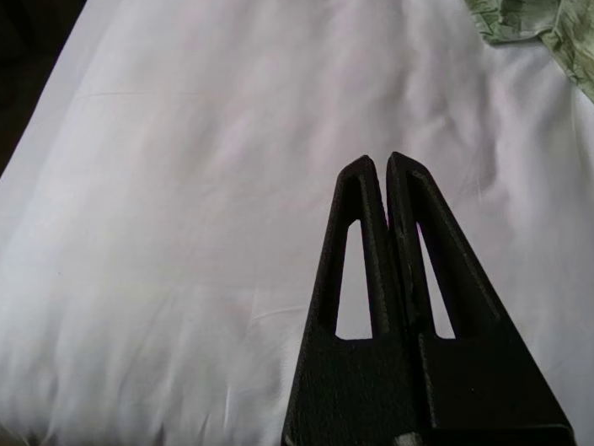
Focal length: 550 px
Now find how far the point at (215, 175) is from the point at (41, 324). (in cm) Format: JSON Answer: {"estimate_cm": 12}
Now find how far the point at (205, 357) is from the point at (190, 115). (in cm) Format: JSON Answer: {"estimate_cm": 17}
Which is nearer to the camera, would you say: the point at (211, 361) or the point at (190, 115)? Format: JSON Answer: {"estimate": "point at (211, 361)"}
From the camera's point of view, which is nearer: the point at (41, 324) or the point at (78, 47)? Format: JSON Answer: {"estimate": "point at (41, 324)"}
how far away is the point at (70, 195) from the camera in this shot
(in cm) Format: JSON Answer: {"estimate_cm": 32}
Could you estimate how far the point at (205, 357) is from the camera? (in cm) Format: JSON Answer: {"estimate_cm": 27}
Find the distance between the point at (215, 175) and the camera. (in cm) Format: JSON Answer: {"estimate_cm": 34}
